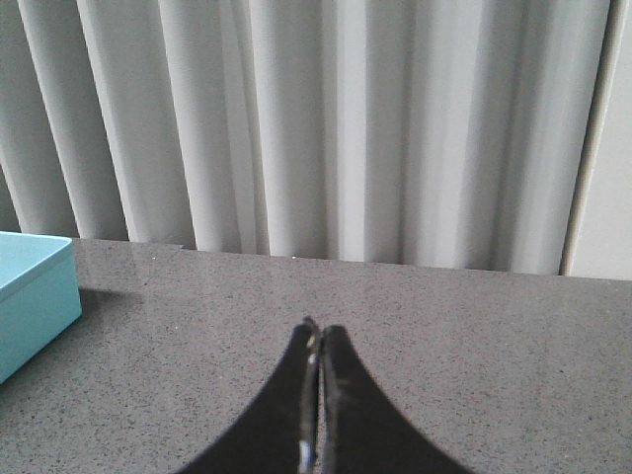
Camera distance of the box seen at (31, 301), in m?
0.522 meters

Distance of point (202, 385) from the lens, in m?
0.497 meters

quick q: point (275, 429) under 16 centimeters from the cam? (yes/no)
yes

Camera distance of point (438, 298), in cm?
62.2 centimeters

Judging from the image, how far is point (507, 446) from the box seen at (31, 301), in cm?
49.3 centimeters

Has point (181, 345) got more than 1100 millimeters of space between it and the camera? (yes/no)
no

